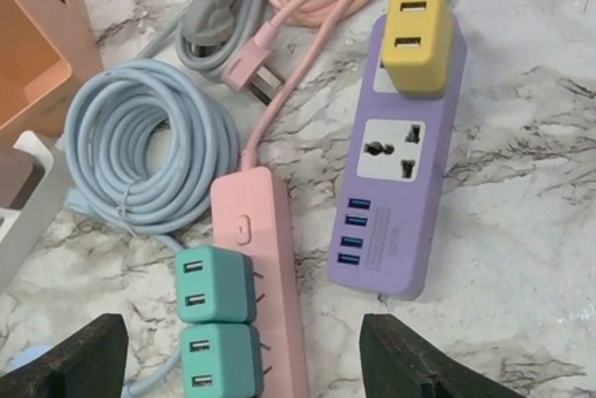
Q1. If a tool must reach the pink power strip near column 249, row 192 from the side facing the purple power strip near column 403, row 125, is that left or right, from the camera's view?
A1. Right.

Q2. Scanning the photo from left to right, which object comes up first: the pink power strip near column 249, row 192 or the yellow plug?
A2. The pink power strip.

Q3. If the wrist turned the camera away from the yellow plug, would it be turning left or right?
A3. Left.

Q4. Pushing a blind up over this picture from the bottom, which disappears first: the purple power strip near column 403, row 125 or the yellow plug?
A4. The purple power strip.

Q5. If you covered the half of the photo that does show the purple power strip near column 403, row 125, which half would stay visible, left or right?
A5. Left.

